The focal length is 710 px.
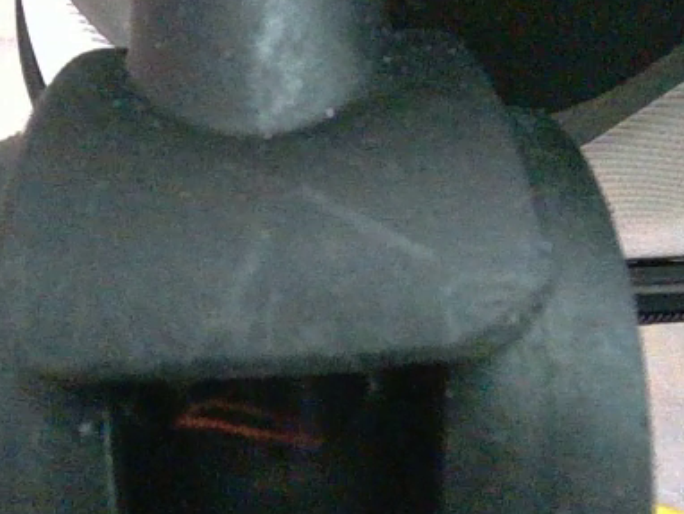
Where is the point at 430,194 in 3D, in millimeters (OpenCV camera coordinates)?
(6, -4, 48)

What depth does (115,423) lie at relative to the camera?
0.047m

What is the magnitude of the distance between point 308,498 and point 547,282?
0.033m

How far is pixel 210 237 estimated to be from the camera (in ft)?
0.150

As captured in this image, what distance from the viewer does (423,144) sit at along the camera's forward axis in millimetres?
50

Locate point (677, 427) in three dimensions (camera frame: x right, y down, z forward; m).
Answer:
(0.127, 0.064, 0.280)

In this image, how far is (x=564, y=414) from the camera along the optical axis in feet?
0.151

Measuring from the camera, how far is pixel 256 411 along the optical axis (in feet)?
0.195

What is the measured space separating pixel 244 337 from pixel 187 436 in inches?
0.82

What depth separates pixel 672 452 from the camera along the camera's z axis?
0.914 feet

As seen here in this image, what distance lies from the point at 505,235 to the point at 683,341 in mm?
269

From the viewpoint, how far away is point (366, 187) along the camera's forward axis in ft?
0.157

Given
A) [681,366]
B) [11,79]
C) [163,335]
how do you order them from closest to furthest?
[163,335] < [11,79] < [681,366]

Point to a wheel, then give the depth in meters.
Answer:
[267,303], 0.044 meters

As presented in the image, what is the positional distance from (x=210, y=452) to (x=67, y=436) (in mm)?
18

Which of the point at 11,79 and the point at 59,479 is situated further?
the point at 11,79

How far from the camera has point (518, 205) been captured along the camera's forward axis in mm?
48

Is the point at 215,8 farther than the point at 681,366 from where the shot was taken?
No
